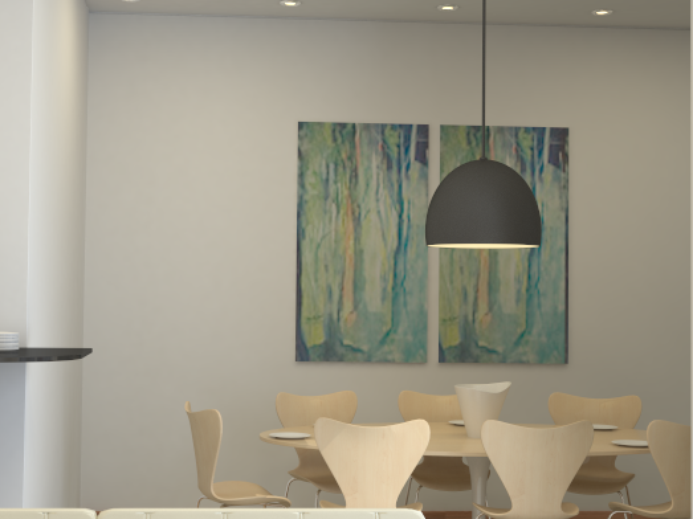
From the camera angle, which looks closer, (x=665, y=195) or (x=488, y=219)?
(x=488, y=219)

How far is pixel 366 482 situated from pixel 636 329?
9.97 ft

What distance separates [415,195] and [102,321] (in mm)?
2108

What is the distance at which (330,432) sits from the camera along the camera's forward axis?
519 cm

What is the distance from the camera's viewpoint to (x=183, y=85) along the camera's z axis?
7.29 meters

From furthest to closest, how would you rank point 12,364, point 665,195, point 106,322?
point 665,195, point 106,322, point 12,364

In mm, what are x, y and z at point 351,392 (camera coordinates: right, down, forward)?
(28, 759, 6711)

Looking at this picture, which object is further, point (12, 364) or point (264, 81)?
point (264, 81)

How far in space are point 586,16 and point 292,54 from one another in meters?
1.84

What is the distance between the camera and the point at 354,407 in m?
6.70

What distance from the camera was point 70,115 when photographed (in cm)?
624

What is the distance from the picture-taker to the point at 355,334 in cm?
736

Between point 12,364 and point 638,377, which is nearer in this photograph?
point 12,364

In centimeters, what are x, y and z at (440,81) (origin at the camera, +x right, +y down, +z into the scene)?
(59, -113, 750)

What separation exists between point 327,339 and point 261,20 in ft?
6.73

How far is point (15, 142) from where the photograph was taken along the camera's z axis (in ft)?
15.5

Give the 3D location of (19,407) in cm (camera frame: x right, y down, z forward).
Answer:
(-133, 60, 469)

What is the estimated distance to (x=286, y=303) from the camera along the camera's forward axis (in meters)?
7.33

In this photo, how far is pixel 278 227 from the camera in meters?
7.34

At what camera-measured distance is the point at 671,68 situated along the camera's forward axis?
25.3 feet

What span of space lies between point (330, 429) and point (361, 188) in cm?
251

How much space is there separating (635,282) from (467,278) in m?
1.09

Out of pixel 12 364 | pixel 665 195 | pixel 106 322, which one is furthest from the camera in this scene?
pixel 665 195
